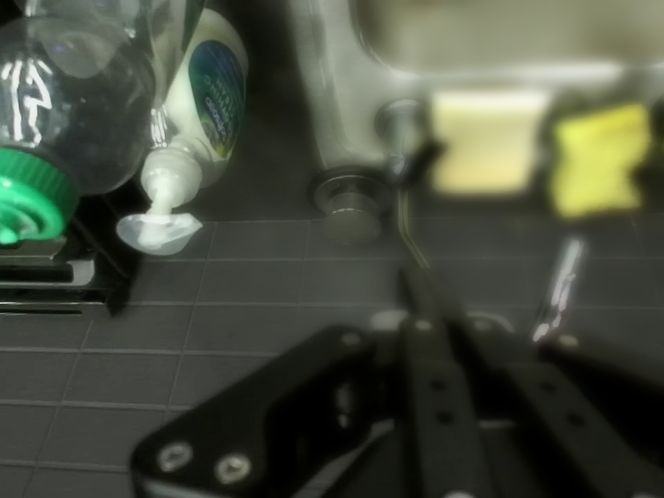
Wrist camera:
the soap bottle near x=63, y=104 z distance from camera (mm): 157
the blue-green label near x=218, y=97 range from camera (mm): 305
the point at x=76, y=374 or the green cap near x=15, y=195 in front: green cap near x=15, y=195
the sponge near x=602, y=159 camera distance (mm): 376
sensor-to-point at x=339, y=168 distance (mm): 428
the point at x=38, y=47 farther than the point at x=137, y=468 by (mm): 79
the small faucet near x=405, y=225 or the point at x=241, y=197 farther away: point at x=241, y=197
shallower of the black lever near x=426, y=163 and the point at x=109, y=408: black lever near x=426, y=163
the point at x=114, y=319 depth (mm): 467
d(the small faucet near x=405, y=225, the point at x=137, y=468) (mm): 273
